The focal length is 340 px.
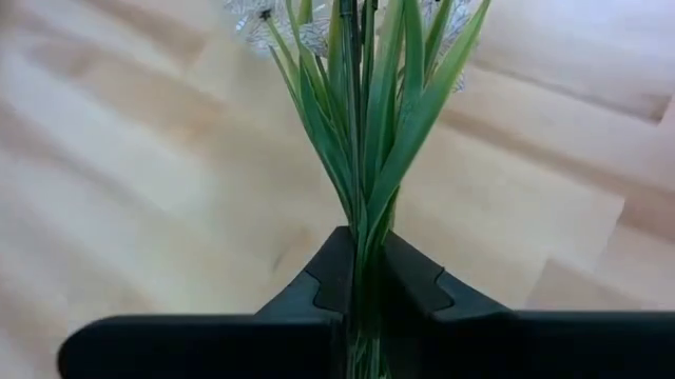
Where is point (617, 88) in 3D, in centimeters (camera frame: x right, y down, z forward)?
(15.2, -5.2, 18.3)

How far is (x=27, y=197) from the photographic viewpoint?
0.850 feet

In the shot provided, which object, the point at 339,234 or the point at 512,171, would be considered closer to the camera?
the point at 339,234

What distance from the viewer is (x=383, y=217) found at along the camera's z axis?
0.353ft

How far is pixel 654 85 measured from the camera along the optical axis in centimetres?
17.9

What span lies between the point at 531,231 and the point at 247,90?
0.196 m

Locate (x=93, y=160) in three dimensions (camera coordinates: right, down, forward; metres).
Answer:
(-0.181, -0.019, 0.254)

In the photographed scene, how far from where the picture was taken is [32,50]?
1.010 feet

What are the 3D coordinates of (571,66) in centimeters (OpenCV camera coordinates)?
(13.3, -6.7, 19.1)

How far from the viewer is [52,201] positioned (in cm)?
25.2

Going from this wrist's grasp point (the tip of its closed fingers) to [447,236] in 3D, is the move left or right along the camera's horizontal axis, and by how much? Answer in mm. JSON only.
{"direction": "right", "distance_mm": 49}

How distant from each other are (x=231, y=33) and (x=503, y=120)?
200 mm

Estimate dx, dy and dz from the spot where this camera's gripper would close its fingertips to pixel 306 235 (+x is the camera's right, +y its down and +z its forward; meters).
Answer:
(-0.028, 0.010, 0.091)

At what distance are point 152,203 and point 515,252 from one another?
22.4cm

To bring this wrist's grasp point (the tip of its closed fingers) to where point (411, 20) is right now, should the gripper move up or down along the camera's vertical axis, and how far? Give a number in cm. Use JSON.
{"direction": "up", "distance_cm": 7.3}

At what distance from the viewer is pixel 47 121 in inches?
10.91

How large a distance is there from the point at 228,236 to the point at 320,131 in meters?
0.123

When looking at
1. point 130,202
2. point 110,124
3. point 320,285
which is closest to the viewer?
point 320,285

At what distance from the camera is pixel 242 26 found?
9.64 inches

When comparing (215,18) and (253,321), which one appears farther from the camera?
(215,18)

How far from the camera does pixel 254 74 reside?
241 millimetres

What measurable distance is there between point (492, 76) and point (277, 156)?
138 millimetres

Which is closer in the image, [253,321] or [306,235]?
[253,321]

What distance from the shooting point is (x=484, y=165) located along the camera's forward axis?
0.188 meters

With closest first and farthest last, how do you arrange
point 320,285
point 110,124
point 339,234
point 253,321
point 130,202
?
point 253,321 → point 320,285 → point 339,234 → point 130,202 → point 110,124

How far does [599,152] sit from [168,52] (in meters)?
0.296

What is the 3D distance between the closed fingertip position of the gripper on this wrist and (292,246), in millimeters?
100
